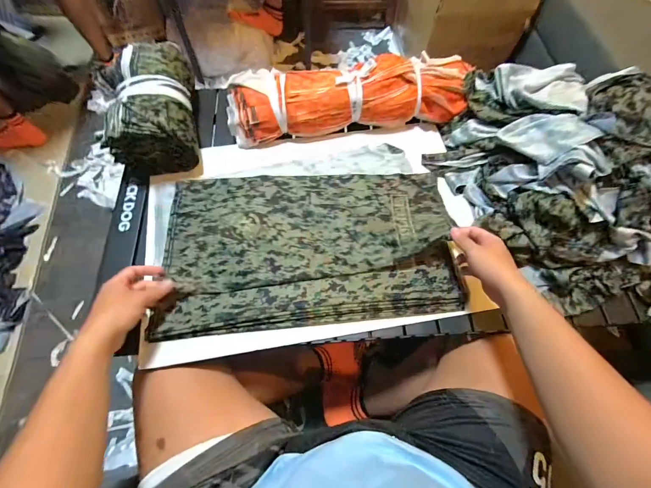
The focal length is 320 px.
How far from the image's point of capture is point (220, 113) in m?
0.73

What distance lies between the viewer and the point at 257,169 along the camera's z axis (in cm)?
64.4

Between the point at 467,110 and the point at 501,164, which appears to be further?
the point at 467,110

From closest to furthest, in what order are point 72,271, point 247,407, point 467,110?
1. point 247,407
2. point 467,110
3. point 72,271

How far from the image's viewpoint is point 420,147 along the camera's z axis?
692 mm

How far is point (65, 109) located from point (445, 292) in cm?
155.2

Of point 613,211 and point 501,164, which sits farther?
point 501,164

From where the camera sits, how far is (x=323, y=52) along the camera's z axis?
1.50 metres

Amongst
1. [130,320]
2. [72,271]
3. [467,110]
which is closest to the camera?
[130,320]

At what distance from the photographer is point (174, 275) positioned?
1.752 ft

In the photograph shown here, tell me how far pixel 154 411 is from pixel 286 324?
223mm

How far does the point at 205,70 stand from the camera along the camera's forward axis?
1314mm

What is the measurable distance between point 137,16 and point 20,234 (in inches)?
41.23

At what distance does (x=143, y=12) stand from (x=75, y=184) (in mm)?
858

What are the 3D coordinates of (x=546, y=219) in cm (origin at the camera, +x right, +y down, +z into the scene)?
(36.8, -4.1, 52.8)

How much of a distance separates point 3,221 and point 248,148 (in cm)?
101.9

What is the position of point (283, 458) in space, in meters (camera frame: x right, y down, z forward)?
(-0.054, 0.274, 0.404)

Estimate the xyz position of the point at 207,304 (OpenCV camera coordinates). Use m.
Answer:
(-0.197, 0.100, 0.527)

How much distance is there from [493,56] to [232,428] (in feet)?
5.26

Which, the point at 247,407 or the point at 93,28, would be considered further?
the point at 93,28

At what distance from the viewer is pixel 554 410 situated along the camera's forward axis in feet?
1.16

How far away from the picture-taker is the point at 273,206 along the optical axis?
1.976ft

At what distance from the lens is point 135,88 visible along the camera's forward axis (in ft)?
1.93
